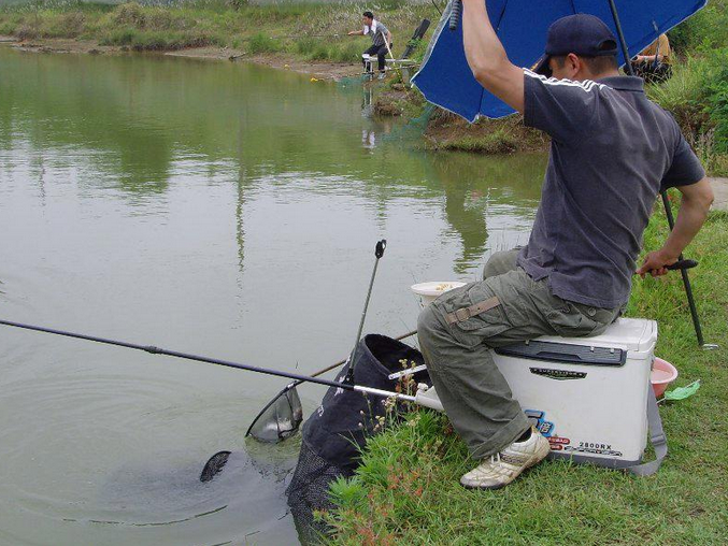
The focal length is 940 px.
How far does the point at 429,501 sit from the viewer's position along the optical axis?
128 inches

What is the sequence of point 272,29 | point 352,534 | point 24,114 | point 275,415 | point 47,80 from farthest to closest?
point 272,29
point 47,80
point 24,114
point 275,415
point 352,534

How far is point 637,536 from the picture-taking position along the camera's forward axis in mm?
3006

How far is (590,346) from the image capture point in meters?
3.26

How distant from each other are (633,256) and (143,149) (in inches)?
401

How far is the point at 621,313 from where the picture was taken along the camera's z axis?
3435 mm

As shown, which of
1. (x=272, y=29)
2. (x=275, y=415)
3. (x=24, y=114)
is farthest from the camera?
(x=272, y=29)

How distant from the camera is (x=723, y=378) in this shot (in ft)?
14.1

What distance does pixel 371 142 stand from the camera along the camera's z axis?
13.7 meters

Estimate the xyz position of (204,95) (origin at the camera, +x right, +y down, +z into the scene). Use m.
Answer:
(-3.42, -3.83, 20.17)

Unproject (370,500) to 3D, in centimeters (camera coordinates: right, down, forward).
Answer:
(2, 78, 322)

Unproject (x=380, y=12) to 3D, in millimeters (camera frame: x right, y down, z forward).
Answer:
(544, -8800, 31711)

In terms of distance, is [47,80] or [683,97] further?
[47,80]

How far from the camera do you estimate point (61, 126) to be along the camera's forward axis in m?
14.8

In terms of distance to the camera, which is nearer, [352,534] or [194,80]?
[352,534]

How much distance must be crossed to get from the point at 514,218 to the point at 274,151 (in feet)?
15.0

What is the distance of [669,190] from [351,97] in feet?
42.2

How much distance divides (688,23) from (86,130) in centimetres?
960

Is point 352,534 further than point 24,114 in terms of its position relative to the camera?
No

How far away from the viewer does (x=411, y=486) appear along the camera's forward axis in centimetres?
330

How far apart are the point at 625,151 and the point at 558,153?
213 millimetres

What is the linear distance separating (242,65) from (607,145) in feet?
90.5

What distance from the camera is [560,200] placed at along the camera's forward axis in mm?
3189
